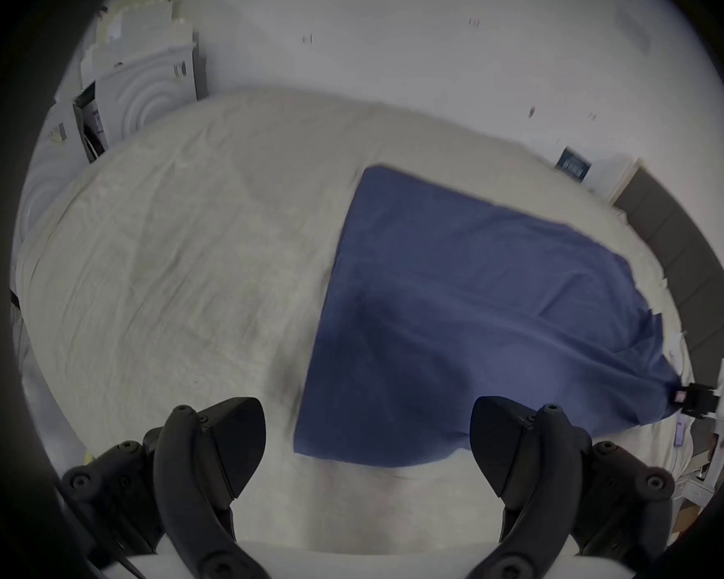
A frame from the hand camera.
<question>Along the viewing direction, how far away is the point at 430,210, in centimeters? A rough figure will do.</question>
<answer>28</answer>
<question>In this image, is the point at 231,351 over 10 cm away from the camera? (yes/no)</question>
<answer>Yes</answer>
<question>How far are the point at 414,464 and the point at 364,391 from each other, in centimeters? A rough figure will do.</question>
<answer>7</answer>
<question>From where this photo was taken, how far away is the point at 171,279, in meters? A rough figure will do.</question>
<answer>0.19</answer>
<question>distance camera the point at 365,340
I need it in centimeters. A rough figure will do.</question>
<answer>18</answer>
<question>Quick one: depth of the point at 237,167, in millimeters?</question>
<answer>302</answer>
